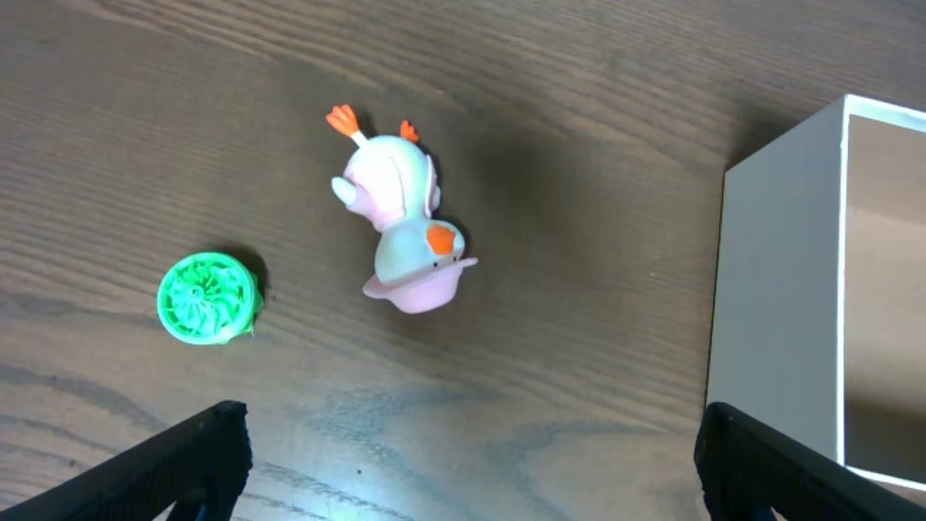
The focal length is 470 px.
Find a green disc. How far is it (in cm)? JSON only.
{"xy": [209, 297], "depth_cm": 25.8}
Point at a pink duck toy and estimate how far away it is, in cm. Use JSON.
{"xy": [401, 239], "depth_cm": 25.4}
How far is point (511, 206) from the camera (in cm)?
31.7
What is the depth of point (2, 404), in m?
0.261
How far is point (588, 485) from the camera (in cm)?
28.2
